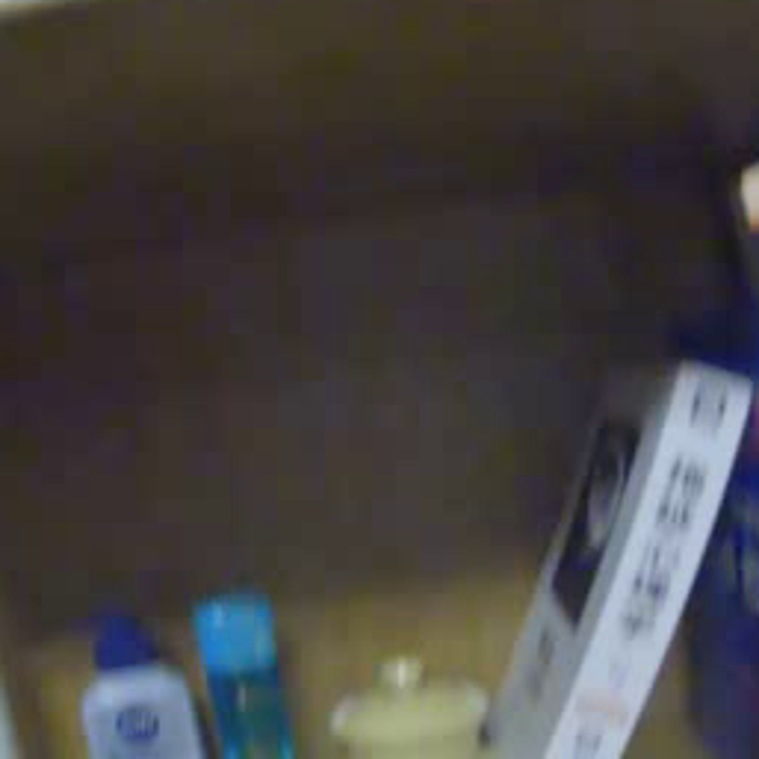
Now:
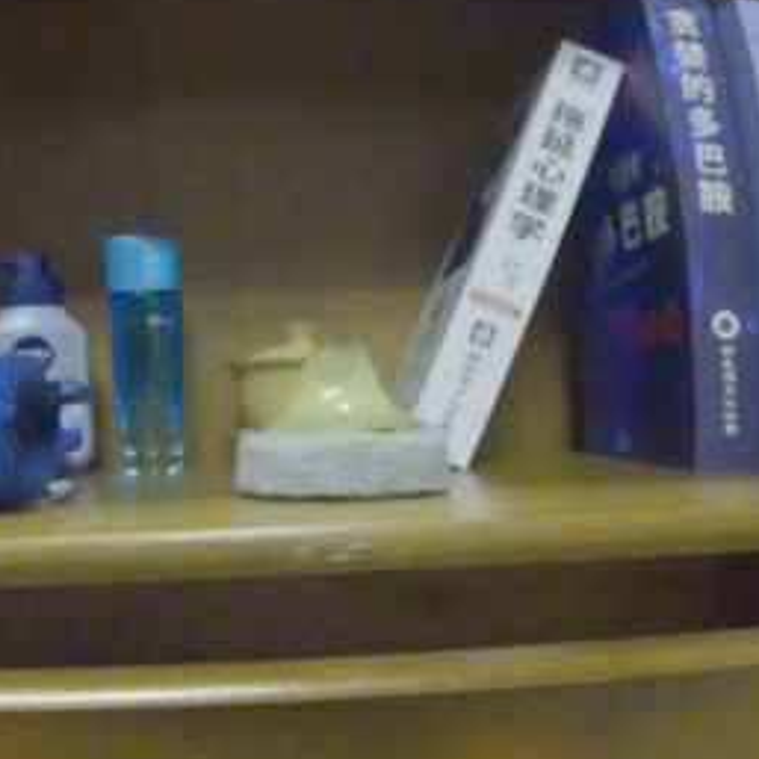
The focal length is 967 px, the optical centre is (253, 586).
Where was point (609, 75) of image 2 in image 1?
[735, 409]
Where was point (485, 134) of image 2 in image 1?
[585, 398]
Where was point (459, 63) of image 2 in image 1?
[554, 287]
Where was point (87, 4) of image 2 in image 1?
[126, 260]
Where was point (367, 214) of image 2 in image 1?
[465, 487]
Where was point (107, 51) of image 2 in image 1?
[161, 321]
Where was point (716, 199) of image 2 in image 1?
out of view
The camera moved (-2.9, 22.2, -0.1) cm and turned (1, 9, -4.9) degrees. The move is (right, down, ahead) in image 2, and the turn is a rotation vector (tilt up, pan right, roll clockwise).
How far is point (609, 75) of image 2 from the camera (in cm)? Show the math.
In image 1: (735, 409)
Lens distortion: too large to triangulate
Depth by eye: about 38.5 cm
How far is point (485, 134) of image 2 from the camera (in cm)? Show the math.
In image 1: (585, 398)
Lens distortion: too large to triangulate
Depth by eye: about 55.3 cm
